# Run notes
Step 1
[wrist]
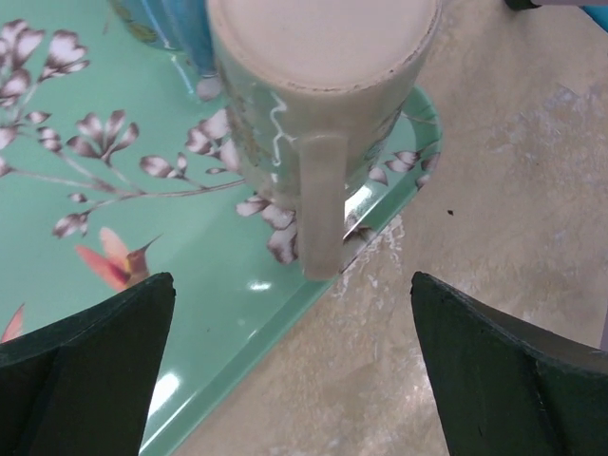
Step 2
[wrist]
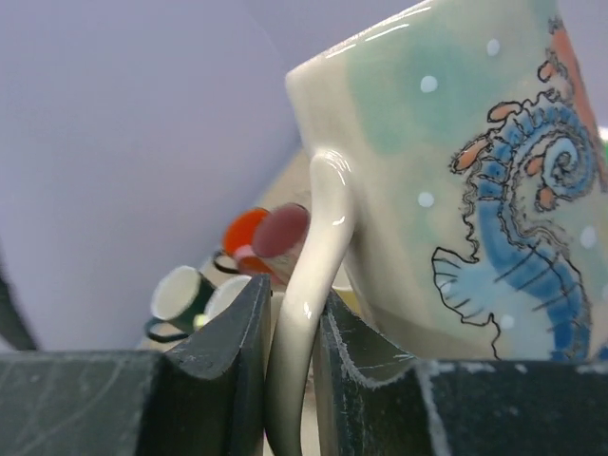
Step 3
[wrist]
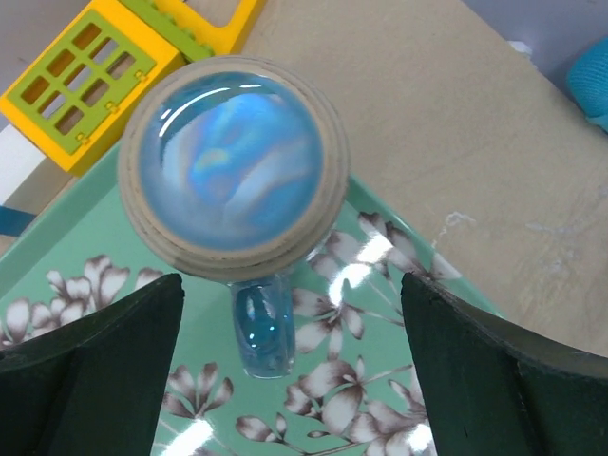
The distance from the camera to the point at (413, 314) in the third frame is 135 mm.
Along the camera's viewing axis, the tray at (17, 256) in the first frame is 248 mm out.
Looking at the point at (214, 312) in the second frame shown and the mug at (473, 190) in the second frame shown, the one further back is the point at (214, 312) in the second frame shown.
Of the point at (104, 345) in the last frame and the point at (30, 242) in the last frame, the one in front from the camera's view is the point at (104, 345) in the last frame.
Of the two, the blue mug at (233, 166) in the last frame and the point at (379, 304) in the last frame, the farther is the point at (379, 304) in the last frame.
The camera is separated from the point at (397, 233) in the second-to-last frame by 107 mm.
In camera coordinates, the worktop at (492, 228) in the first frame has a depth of 266 mm.
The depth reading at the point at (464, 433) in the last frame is 97 mm.
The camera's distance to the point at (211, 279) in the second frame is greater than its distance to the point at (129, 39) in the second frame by 97 mm.
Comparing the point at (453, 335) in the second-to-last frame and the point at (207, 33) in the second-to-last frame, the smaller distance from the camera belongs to the point at (453, 335) in the second-to-last frame.
